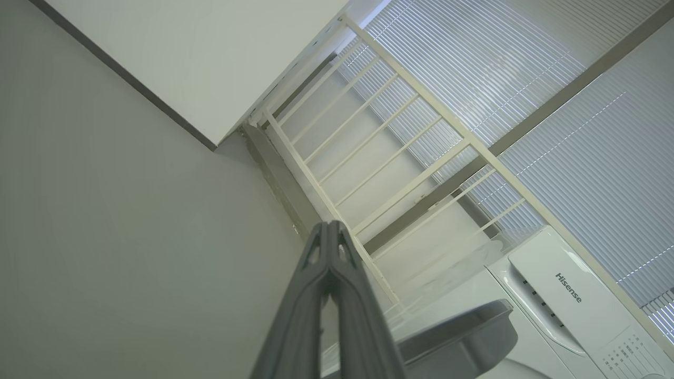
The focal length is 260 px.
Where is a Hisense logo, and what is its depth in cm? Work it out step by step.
Position in the image: (560, 278)
Edges: (557, 273), (581, 301)
Span in pixels = √((581 − 557)² + (301 − 273)²) = 37 px
Physical span ≈ 5.1 cm
Distance from the camera = focal length × physical span ÷ span in pixels = 260 × 5.1 ÷ 37 = 35.8 cm
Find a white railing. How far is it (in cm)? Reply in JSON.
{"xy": [359, 228], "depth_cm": 123.1}
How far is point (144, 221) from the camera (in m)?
0.74
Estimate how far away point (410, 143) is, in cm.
117.5
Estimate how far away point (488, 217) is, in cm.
107.3
